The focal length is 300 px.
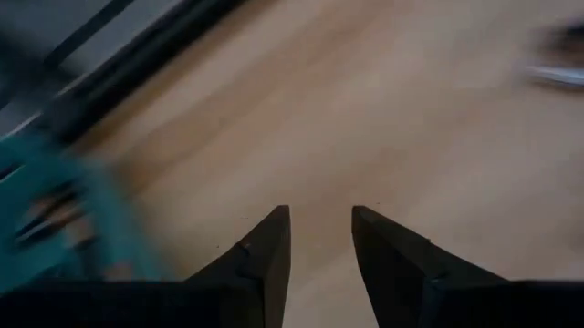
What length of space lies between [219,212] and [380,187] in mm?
106

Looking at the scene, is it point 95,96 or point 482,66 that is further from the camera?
point 95,96

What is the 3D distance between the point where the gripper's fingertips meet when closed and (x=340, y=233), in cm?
8.0

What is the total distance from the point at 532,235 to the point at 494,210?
0.024 m

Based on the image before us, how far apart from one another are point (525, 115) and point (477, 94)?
0.030 meters

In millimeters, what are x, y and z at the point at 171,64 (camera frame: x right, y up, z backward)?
(-90, 75, -216)

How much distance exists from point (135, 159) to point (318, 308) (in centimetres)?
16.1

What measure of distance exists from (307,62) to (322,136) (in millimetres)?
52

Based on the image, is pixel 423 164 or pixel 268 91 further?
pixel 268 91

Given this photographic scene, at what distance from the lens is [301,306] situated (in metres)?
0.182

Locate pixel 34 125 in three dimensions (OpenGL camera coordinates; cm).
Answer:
(-17.2, 2.7, -19.4)

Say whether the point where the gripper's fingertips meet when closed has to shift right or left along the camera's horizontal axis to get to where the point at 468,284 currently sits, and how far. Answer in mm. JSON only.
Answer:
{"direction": "right", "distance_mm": 21}

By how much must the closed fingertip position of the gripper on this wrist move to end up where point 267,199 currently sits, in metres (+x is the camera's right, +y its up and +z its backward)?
(-0.027, -0.003, -0.084)

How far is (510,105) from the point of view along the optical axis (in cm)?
17.8

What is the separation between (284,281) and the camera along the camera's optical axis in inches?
3.42

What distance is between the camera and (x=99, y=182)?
18.3 cm

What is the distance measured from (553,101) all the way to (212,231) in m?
0.226

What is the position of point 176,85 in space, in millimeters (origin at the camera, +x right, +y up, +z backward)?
(-85, 59, -213)

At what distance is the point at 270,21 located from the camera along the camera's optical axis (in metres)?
0.208

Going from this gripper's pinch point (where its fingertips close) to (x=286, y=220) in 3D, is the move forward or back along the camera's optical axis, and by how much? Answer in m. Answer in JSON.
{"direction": "back", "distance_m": 0.018}

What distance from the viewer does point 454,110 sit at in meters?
0.183

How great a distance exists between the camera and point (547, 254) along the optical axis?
166 millimetres

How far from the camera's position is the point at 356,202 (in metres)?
0.185

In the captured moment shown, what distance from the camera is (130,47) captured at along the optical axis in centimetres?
20.5
